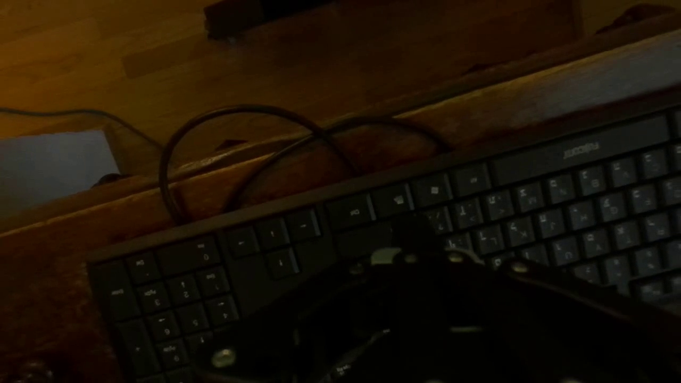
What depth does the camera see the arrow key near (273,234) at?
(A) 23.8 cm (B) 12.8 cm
(A) 23.8 cm
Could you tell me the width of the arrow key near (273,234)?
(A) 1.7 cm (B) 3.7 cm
(A) 1.7 cm
